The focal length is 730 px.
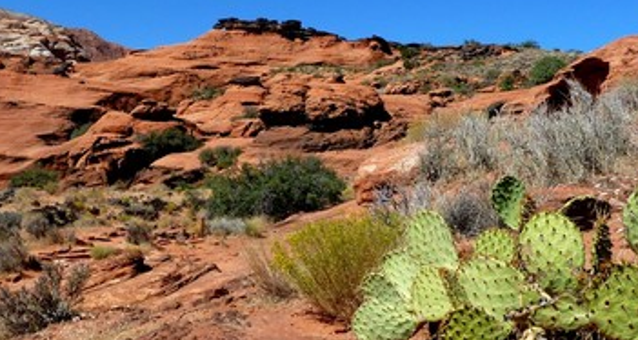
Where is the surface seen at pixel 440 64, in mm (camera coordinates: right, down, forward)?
(7491, -6480, 45620)

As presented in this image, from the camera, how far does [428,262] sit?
3960 millimetres

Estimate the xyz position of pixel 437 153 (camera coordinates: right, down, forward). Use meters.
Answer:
(1.49, -0.20, 9.32)

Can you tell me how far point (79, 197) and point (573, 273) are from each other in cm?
2133

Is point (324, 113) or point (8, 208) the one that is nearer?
point (8, 208)

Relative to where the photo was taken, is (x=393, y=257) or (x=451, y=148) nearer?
(x=393, y=257)

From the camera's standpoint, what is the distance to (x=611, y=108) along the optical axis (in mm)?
8387

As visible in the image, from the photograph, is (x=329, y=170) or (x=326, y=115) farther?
(x=326, y=115)

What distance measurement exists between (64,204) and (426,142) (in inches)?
540

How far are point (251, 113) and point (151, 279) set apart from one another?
24.3m

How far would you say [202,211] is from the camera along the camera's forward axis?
19.0 metres

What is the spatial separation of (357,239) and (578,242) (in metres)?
2.29

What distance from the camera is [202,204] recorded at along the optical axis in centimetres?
2001

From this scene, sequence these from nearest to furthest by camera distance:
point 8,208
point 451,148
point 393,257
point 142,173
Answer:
point 393,257, point 451,148, point 8,208, point 142,173

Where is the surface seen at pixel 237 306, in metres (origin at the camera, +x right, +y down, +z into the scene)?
(-0.67, 1.11, 5.94)

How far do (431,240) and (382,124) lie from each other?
25881 millimetres

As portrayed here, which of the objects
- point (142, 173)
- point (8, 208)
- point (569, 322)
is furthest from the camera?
point (142, 173)

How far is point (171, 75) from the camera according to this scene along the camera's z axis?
44.3m

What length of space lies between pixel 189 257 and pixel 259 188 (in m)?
6.52

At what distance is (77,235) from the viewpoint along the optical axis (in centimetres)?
1492

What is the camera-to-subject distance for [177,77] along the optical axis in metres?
43.8

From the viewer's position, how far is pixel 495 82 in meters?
38.6

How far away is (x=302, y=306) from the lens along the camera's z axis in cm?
550
